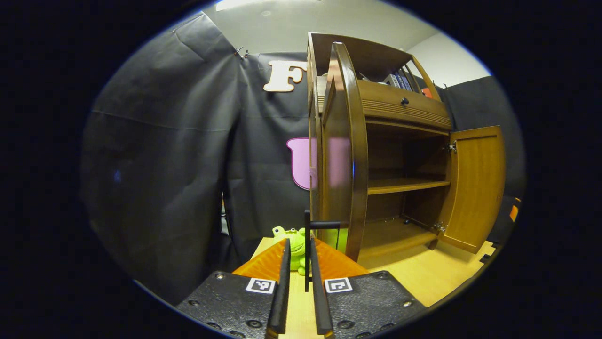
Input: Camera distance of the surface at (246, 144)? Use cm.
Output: 71.1
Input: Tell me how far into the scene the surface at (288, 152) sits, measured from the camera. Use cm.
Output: 75.4
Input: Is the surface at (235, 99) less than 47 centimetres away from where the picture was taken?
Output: No
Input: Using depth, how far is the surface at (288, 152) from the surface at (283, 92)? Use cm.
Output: 39.5
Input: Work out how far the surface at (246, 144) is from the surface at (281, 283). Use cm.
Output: 73.7
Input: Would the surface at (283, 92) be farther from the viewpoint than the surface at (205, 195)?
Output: Yes
